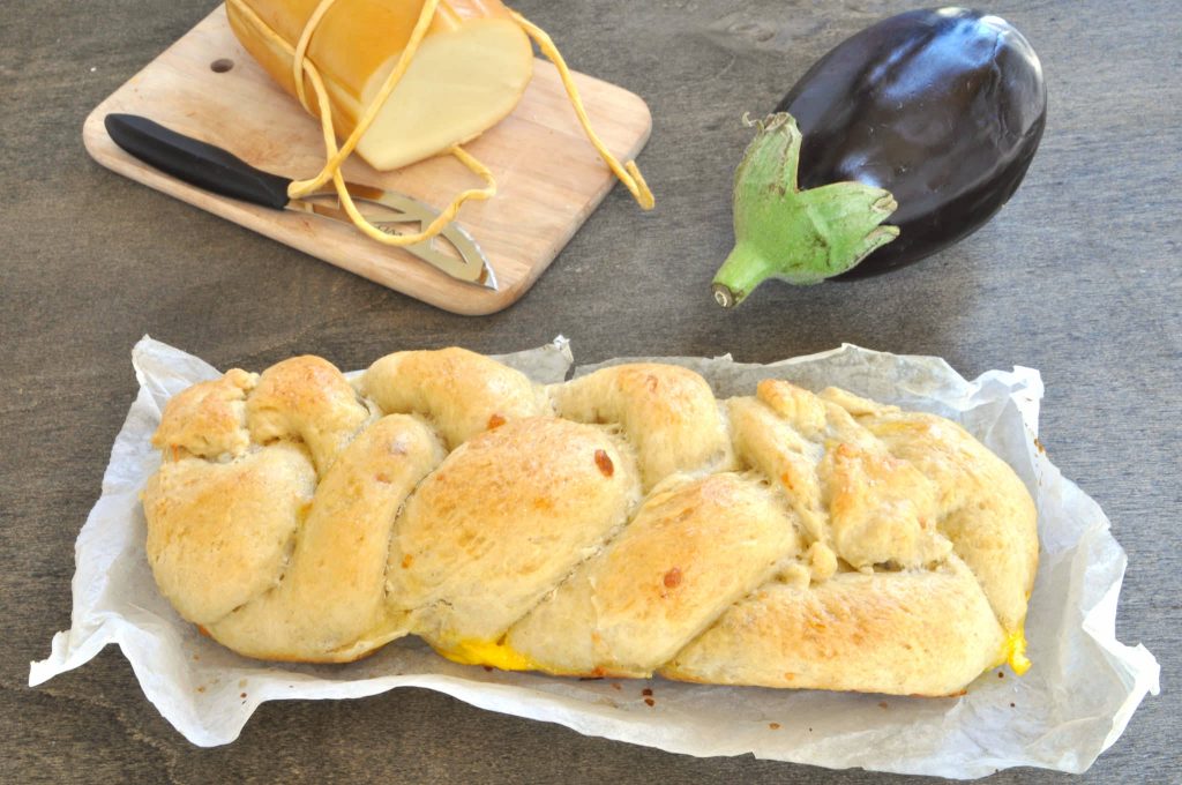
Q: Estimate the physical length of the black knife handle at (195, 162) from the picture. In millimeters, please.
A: About 99 mm.
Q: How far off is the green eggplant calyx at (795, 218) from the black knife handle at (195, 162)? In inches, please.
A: About 11.8 in.
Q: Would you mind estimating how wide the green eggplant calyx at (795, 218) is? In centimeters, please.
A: About 7.2 cm.
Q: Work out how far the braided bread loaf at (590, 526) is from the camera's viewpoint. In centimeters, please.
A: About 61.6 cm.
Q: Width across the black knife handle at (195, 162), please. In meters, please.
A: About 0.021 m.
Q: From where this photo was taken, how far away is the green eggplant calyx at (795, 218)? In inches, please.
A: About 28.6 in.
